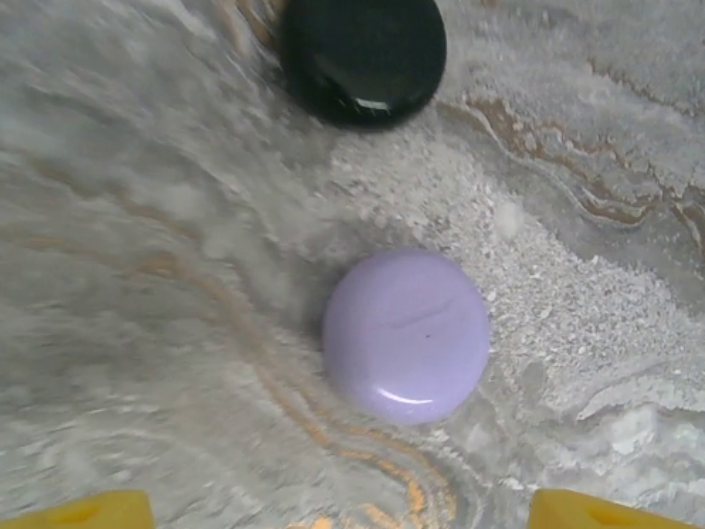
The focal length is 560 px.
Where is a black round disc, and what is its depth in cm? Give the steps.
Position in the image: (363, 47)
Endpoints: (280, 49), (446, 49)
Size in pixels = 446 − 280 = 166 px
Real size ≈ 4.8 cm
Distance = focal length × real size / size in pixels = 560 × 4.8 / 166 = 16.2 cm
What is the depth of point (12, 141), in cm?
13.5
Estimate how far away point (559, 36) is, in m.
0.196
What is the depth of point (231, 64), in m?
0.155
